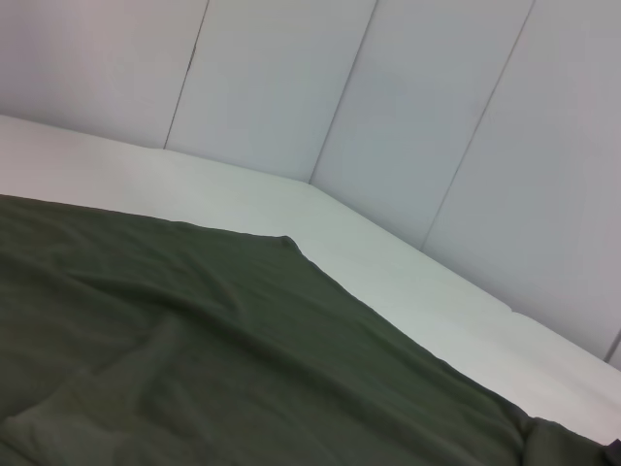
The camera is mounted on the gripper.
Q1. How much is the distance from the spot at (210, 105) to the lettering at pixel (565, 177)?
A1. I don't see any lettering in this image.

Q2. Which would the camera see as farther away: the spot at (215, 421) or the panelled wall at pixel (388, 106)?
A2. The panelled wall at pixel (388, 106) sits farther back.

